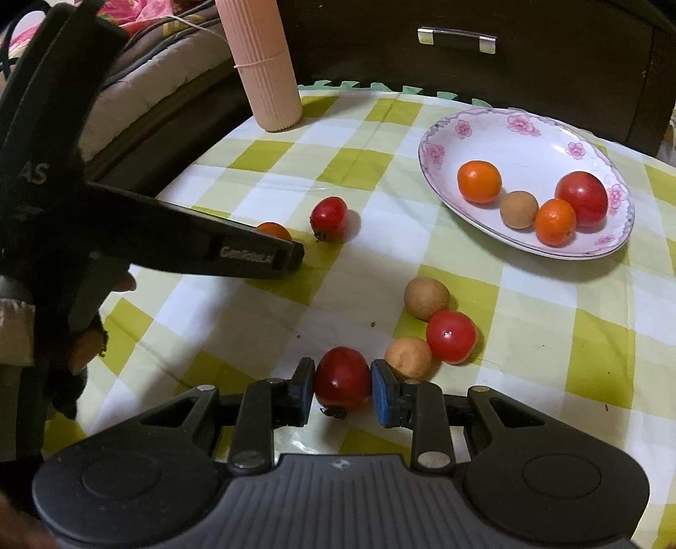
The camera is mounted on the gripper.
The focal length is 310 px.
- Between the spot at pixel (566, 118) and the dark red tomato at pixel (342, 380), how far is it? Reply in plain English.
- Estimated: 38.5 cm.
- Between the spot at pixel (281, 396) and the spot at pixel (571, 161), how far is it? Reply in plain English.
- Estimated: 30.2 cm.
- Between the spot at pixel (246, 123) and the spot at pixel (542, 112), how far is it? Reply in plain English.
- Estimated: 37.7 cm.
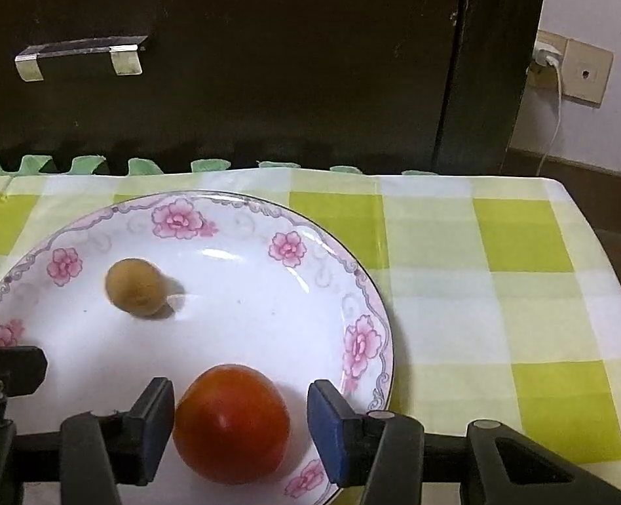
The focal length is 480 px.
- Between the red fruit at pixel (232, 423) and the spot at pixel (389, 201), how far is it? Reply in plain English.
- Estimated: 17.9 cm.
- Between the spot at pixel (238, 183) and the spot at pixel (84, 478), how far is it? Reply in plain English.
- Estimated: 24.2 cm.
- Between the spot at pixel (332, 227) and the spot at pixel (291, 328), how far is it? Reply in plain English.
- Estimated: 7.6 cm.
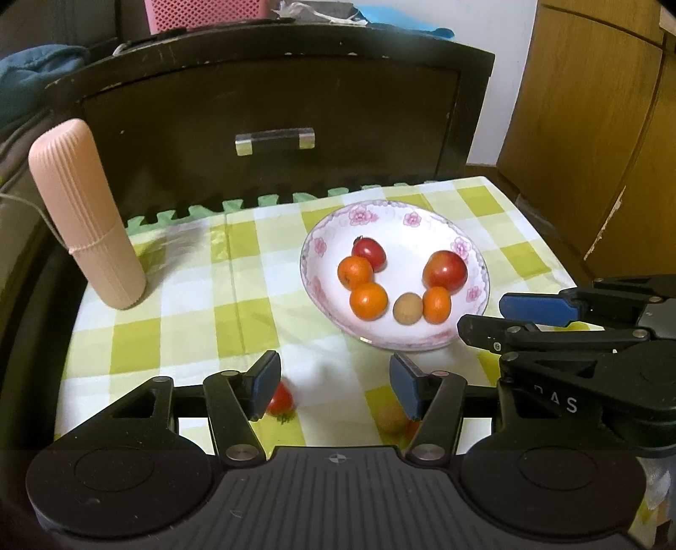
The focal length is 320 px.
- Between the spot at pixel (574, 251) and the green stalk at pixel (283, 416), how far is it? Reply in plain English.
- Estimated: 81.9 cm.
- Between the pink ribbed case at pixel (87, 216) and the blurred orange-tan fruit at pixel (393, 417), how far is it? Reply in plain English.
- Estimated: 28.4 cm.
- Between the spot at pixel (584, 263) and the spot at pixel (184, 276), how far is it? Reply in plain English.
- Estimated: 86.3 cm.
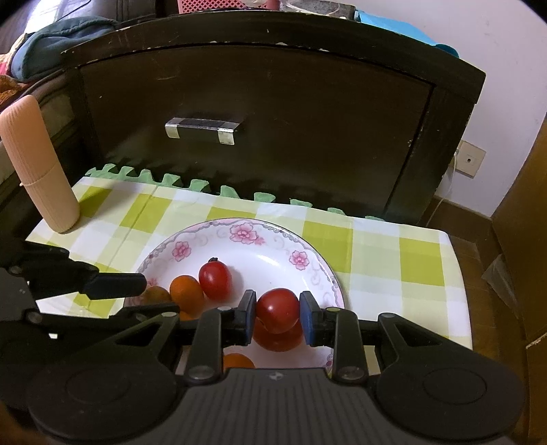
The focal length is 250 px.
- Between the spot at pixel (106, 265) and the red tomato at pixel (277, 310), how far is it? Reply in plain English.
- Estimated: 22.1 cm.
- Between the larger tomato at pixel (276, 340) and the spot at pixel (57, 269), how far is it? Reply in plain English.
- Estimated: 14.6 cm.
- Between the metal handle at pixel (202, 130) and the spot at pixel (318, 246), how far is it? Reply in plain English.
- Estimated: 18.0 cm.
